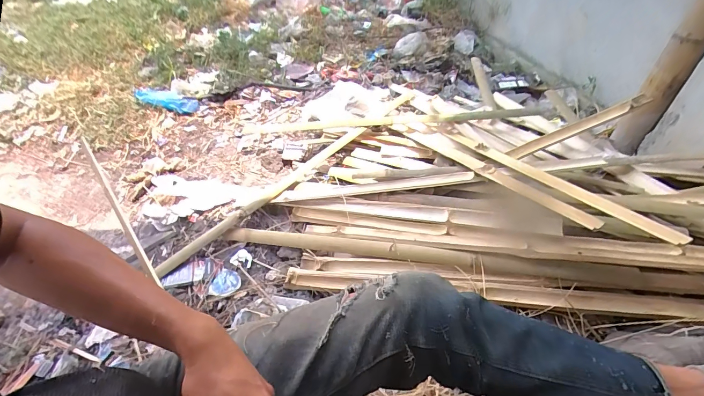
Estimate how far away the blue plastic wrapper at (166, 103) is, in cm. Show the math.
Edge pixels: (134, 89), (199, 109)
Actual size ~ 25.3 cm
Apparent size = sqrt((199 - 134)**2 + (109 - 89)**2) = 68 px
Focal length ~ 340 px
Distance from the camera = focal length * actual size / apparent size = 340 * 25.3 / 68 = 126.5 cm
